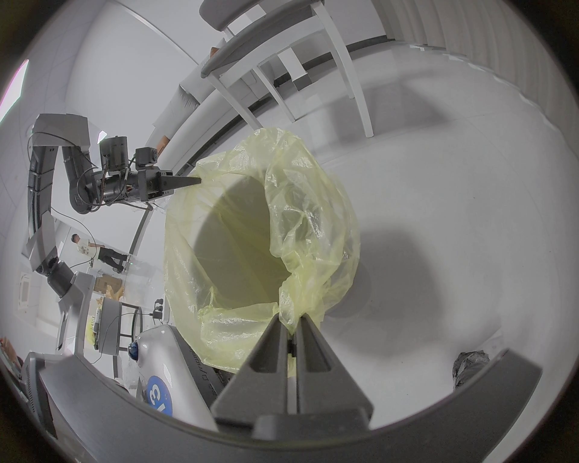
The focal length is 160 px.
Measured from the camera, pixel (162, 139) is 60.2 inches away.
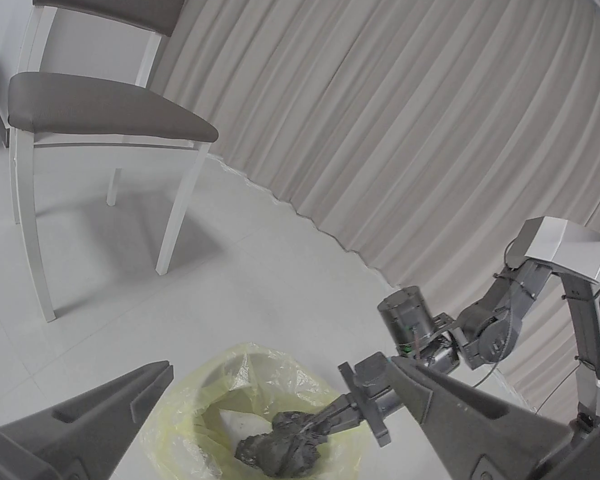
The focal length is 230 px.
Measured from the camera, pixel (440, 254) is 51.5 inches away.
